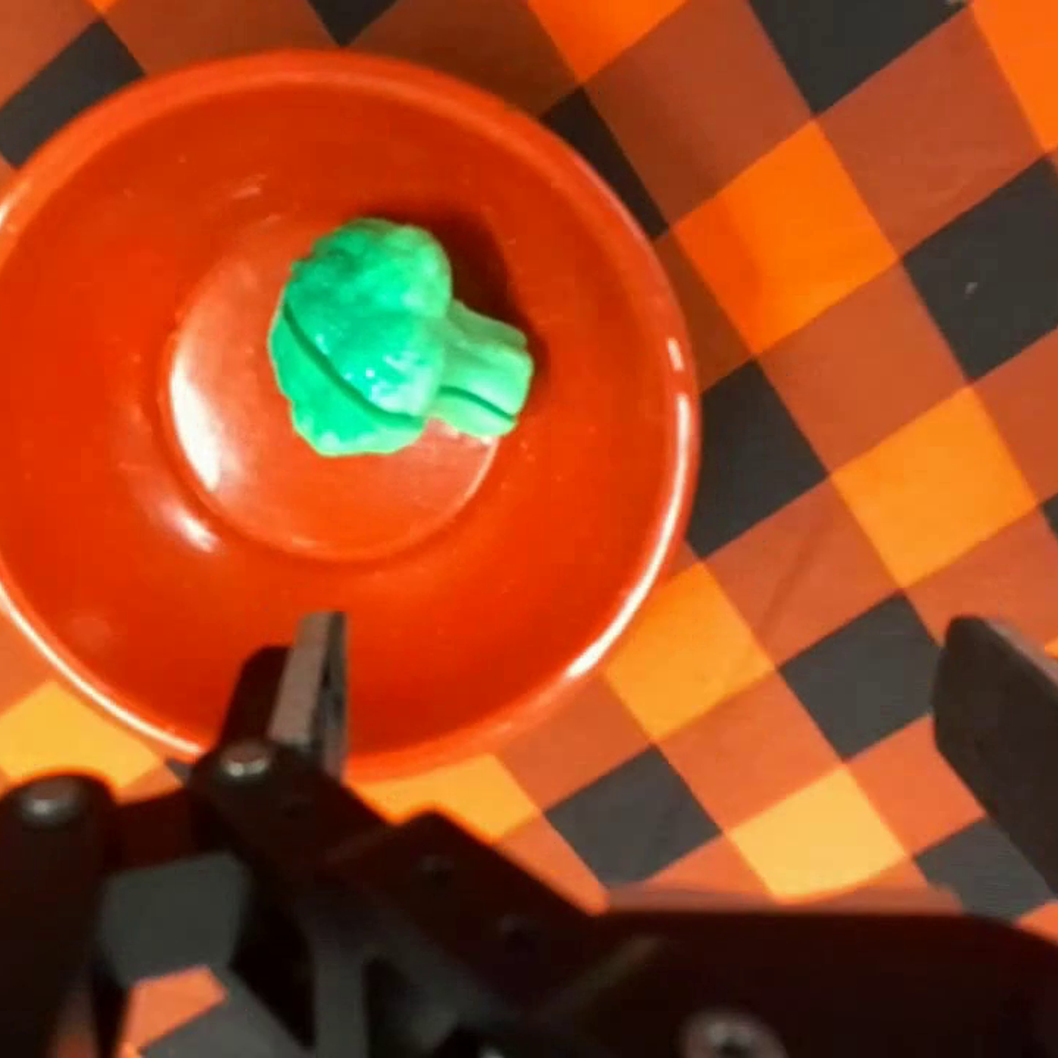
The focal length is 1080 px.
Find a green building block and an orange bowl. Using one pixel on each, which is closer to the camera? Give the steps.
Green building block: pixel (368, 338), depth ≈ 22.4 cm
Orange bowl: pixel (66, 384), depth ≈ 26.9 cm
Compare the depths: 22.4 < 26.9
Closer: green building block
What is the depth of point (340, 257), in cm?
23.0
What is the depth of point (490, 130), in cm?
20.8
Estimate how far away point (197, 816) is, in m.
0.11
